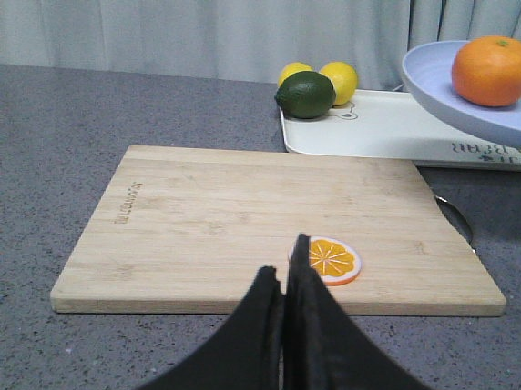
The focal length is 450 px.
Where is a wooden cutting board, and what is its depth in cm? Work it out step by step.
Pixel: (187, 222)
Edge pixels: (85, 228), (457, 232)
Apparent span = √((457 − 85)² + (232 − 228)²) = 372 px
Actual span ≈ 32.4 cm
Distance from the camera = focal length × actual span / apparent span = 450 × 32.4 / 372 = 39.2 cm
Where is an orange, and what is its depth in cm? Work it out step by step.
Pixel: (495, 67)
Edge pixels: (493, 35), (493, 106)
Apparent span = 106 − 35 = 71 px
Actual span ≈ 6.7 cm
Distance from the camera = focal length × actual span / apparent span = 450 × 6.7 / 71 = 42.5 cm
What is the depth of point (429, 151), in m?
0.600
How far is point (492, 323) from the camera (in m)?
0.339
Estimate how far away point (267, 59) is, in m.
0.788
